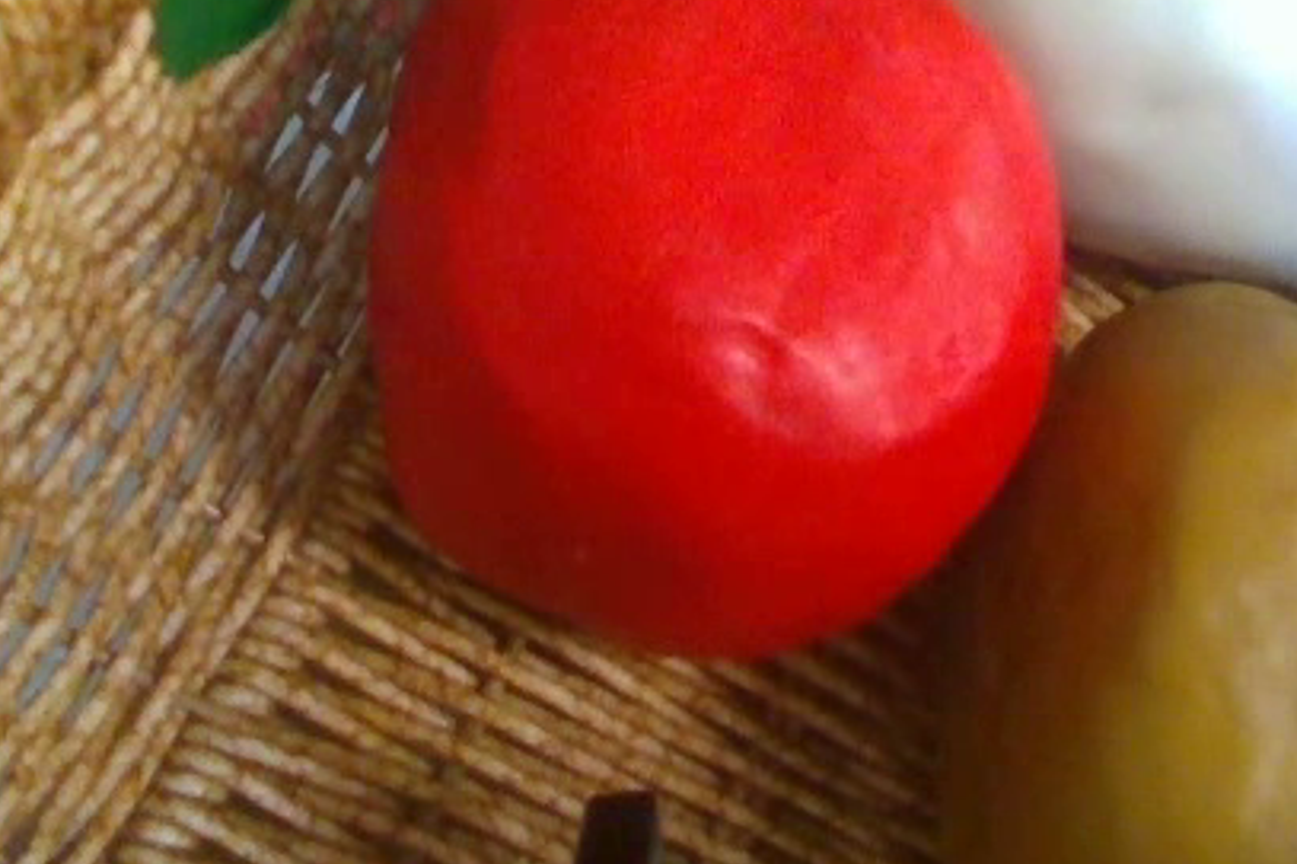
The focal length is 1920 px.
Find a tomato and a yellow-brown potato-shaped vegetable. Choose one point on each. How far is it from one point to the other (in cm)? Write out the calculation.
Tomato: pixel (718, 247), depth ≈ 16.6 cm
Yellow-brown potato-shaped vegetable: pixel (1228, 718), depth ≈ 18.1 cm
Difference across the image ≈ 6.4 cm
Depth difference = 18.1 - 16.6 = 1.5 cm
Total distance = √(difference across the image² + depth difference²) = √(6.4² + 1.5²) = 6.6 cm
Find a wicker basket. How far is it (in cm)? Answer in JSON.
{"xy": [119, 750], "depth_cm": 20.1}
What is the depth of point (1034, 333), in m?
0.184
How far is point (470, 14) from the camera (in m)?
0.177
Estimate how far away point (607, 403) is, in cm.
16.7
